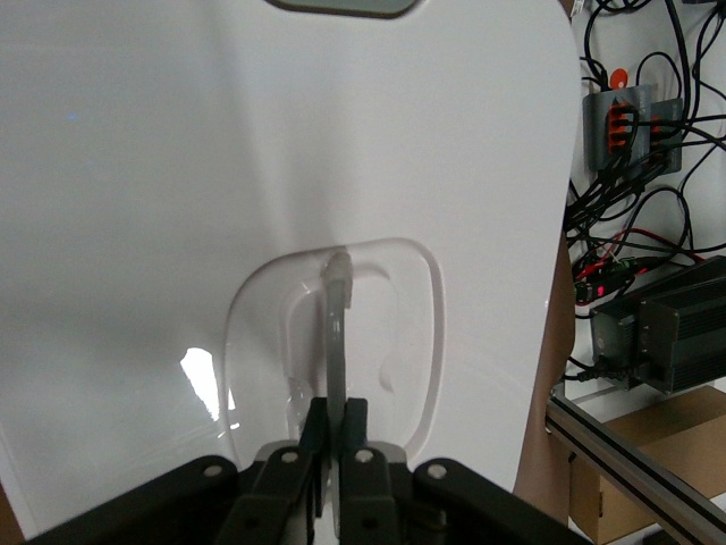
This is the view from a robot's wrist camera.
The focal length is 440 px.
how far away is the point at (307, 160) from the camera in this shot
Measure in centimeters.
Depth: 17 cm.

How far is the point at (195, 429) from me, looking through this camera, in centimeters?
Roughly 19 cm.

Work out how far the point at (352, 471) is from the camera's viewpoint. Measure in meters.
The point at (352, 471) sits about 0.11 m away.

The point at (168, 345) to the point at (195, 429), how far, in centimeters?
The distance is about 4 cm.

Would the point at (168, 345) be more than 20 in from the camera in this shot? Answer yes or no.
No.

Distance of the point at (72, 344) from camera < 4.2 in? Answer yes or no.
No.

